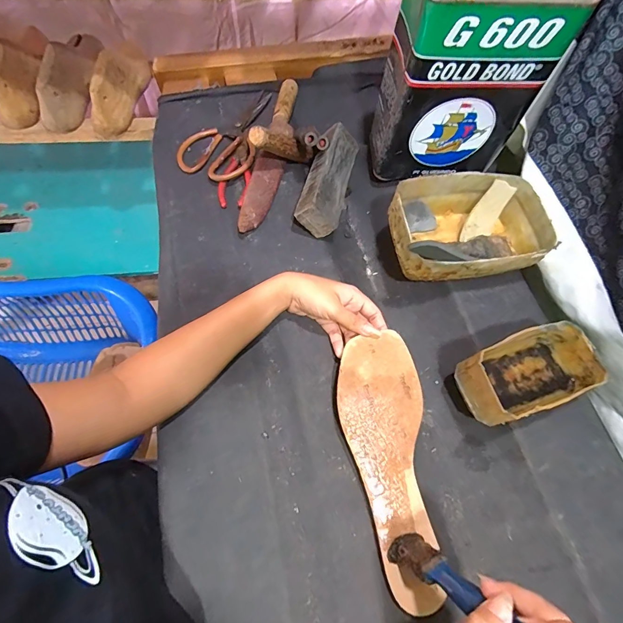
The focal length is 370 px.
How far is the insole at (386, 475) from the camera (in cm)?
35.9
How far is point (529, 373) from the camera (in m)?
0.358
